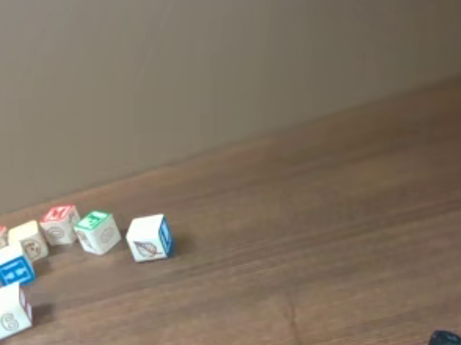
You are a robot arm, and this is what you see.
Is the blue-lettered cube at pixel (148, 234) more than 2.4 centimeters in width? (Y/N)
Y
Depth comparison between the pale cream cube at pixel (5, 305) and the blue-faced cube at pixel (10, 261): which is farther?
The blue-faced cube
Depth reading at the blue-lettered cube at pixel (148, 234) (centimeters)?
About 44.9 centimeters
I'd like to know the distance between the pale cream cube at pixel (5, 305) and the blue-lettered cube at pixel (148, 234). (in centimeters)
About 13.1 centimeters
